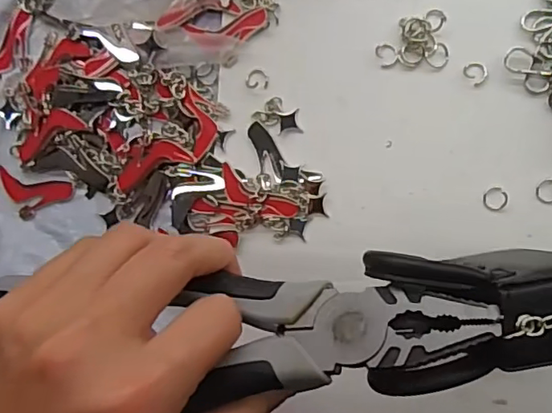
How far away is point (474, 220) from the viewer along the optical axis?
272 mm

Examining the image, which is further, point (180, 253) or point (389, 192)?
point (389, 192)

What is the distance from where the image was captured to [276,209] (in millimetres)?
296

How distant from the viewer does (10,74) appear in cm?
34.3

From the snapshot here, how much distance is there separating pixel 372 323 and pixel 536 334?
0.184ft

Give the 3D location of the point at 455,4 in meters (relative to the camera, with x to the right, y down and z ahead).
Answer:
(0.097, -0.108, 0.282)

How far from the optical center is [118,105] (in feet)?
1.058

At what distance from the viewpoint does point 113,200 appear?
324mm

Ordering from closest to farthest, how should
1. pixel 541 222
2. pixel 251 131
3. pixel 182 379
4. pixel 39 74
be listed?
1. pixel 182 379
2. pixel 541 222
3. pixel 251 131
4. pixel 39 74

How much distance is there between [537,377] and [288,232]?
6.05 inches

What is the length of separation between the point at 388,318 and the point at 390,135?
13.4 cm

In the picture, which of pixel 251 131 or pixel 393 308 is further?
pixel 251 131

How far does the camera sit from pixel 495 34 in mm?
274

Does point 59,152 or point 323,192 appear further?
point 59,152

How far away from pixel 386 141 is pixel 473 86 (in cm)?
5.5

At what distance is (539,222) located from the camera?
0.264 metres

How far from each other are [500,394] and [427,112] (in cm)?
15.5

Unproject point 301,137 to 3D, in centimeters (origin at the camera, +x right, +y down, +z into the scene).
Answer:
(1.6, -3.7, 30.0)

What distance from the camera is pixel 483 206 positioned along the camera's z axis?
271 mm

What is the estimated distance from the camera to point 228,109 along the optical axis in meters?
0.312

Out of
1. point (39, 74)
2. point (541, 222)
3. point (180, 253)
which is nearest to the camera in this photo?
point (180, 253)

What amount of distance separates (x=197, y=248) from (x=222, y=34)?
15.7 centimetres

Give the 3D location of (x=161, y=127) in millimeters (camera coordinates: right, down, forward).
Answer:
(-60, -43, 318)
